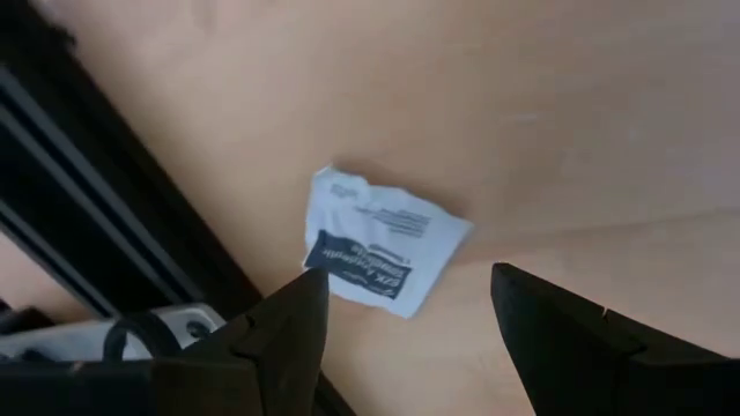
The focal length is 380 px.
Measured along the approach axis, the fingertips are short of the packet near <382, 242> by 2.0 centimetres.
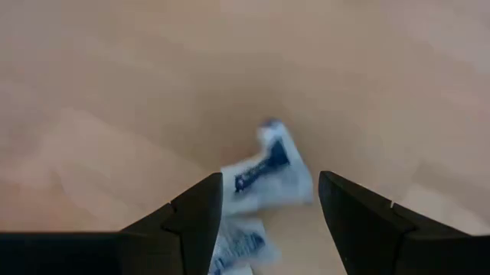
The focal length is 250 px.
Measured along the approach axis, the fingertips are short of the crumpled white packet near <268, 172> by 0.7 centimetres.
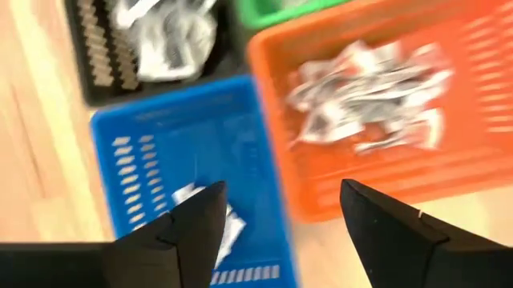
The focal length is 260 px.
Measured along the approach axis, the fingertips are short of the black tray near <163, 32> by 10.5 centimetres.
